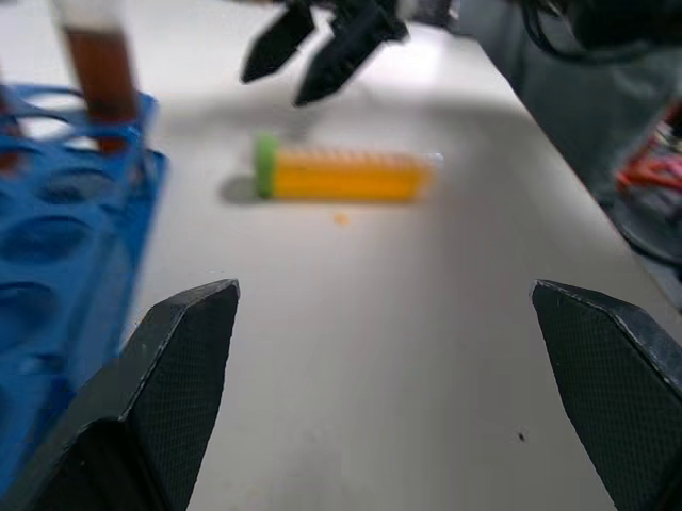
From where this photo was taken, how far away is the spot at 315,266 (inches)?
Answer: about 8.4 inches
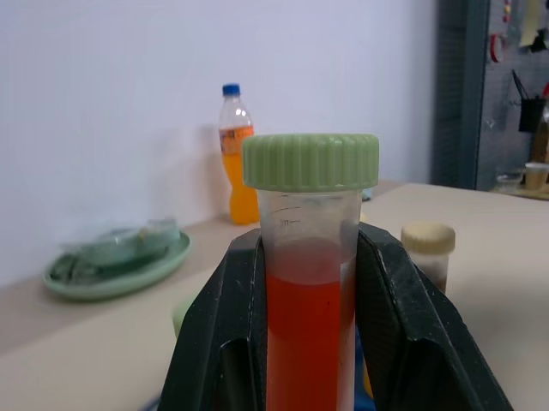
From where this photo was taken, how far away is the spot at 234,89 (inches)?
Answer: about 22.5 inches
